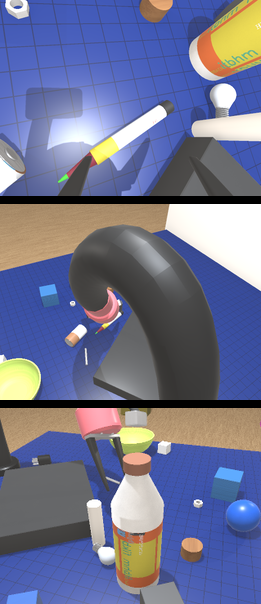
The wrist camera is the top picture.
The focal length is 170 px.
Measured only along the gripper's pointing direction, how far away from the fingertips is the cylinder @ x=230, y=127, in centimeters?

3.6 centimeters

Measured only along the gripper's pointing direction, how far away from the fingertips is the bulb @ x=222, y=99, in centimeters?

8.4 centimeters

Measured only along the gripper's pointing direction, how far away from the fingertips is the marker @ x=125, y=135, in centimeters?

4.1 centimeters

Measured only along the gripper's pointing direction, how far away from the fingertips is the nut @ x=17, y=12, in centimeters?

7.1 centimeters

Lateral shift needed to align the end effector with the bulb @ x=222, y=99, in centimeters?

9.9 centimeters to the right

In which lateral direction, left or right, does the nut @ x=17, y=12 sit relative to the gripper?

Left

